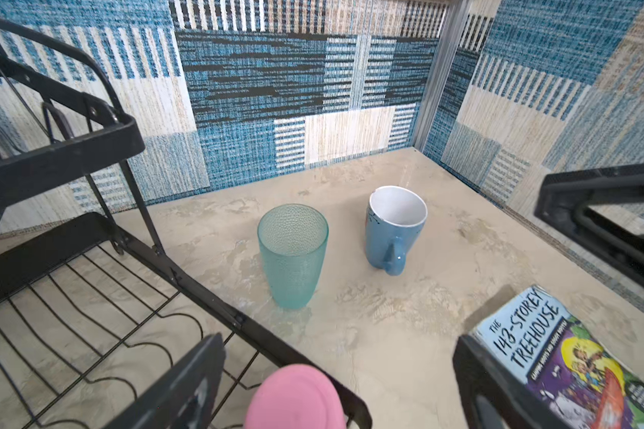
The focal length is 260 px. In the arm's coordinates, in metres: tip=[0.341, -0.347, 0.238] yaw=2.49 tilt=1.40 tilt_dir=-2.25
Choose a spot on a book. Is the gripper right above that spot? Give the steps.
Book: pixel (561, 361)
Spot straight below the gripper: (321, 428)
Error right in the picture ≈ 0.282 m
Error up in the picture ≈ 0.088 m
Picture right, in the arm's axes = (cos(yaw), sin(yaw)) = (cos(2.49), sin(2.49)) = (-0.795, 0.606)
Picture up, in the arm's axes = (-sin(yaw), cos(yaw)) = (-0.606, -0.795)
Move = error right × picture right + error up × picture up = 0.282 × (-0.795, 0.606) + 0.088 × (-0.606, -0.795) = (-0.278, 0.101) m
New position = tip + move = (0.341, -0.347) + (-0.278, 0.101) = (0.063, -0.246) m
Length of the move = √((-0.278)² + 0.101²) = 0.296 m
Lined up (within 0.02 m)? 0.296 ≥ 0.02, so no
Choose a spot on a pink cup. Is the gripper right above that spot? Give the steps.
Pink cup: pixel (294, 401)
Spot straight below the gripper: (321, 428)
Error right in the picture ≈ -0.017 m
Error up in the picture ≈ 0.012 m
Picture right, in the arm's axes = (cos(yaw), sin(yaw)) = (cos(2.49), sin(2.49)) = (-0.795, 0.606)
Picture up, in the arm's axes = (-sin(yaw), cos(yaw)) = (-0.606, -0.795)
Move = error right × picture right + error up × picture up = -0.017 × (-0.795, 0.606) + 0.012 × (-0.606, -0.795) = (0.006, -0.020) m
New position = tip + move = (0.341, -0.347) + (0.006, -0.020) = (0.347, -0.367) m
Length of the move = √(0.006² + (-0.020)²) = 0.021 m
Lined up (within 0.02 m)? 0.021 ≥ 0.02, so no
